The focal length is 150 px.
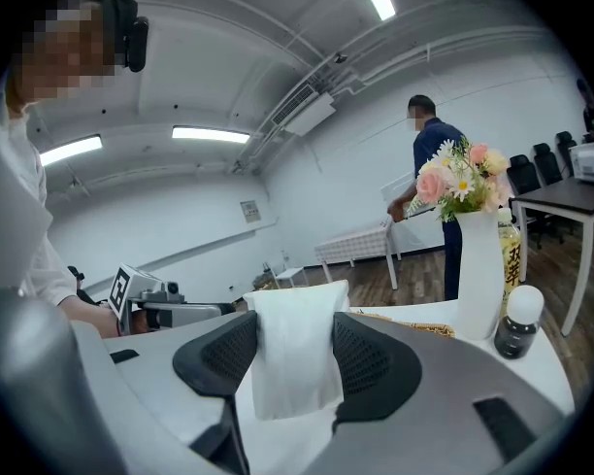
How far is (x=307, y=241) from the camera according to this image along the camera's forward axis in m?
3.622

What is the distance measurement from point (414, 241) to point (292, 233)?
2.766m

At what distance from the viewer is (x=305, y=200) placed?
3.356 meters

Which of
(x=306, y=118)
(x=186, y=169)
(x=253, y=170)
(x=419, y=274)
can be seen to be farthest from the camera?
(x=253, y=170)

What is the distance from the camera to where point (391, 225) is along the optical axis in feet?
7.523

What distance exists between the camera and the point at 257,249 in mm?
3628

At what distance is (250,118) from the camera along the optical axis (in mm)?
2390

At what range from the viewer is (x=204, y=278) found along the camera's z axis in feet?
8.591

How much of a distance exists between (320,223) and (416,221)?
1890 millimetres

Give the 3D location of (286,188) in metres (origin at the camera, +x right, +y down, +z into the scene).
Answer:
(-0.257, -1.237, 3.622)

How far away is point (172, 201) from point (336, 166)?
3.364 metres

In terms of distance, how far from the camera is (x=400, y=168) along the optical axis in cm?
198.2

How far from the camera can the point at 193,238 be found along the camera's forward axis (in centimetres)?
259.0

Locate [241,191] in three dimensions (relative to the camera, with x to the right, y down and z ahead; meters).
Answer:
(-1.432, -1.180, 3.545)

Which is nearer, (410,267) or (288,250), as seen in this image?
(410,267)

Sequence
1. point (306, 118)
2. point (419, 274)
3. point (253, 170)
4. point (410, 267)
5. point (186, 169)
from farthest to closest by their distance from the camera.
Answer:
point (253, 170), point (186, 169), point (306, 118), point (410, 267), point (419, 274)

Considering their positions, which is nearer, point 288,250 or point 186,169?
point 186,169

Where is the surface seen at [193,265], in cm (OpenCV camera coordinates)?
(-205.9, 55.7, 252.9)

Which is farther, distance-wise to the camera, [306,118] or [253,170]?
[253,170]

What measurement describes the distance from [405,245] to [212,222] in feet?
12.512

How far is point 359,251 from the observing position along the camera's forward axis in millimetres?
1689

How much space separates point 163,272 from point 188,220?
1123 millimetres

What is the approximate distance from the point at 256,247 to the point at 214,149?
8.191 feet
